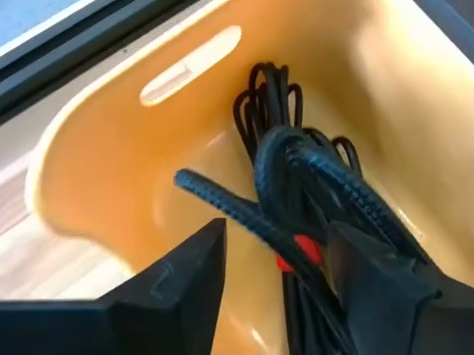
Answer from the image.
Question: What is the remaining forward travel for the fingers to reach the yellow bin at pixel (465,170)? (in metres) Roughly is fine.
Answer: 0.04 m

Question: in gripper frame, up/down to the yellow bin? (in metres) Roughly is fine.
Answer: Up by 0.01 m

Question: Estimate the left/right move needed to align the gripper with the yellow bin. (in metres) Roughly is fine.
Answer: Right by 0.09 m

